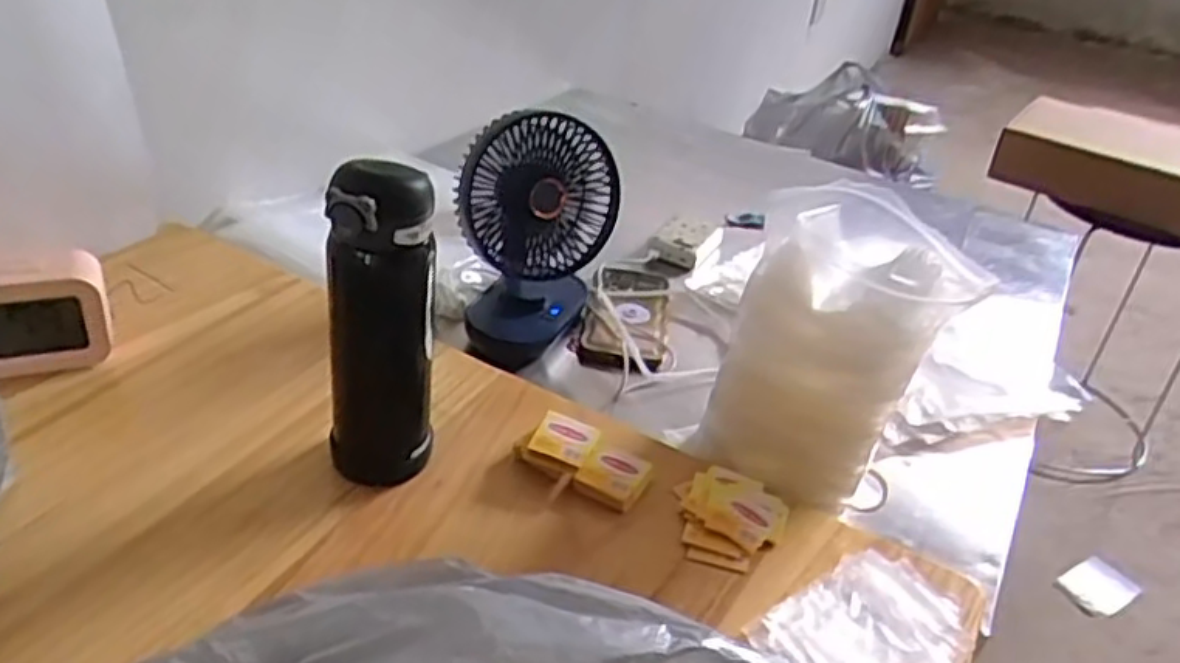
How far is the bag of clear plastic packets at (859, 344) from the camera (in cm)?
62.6
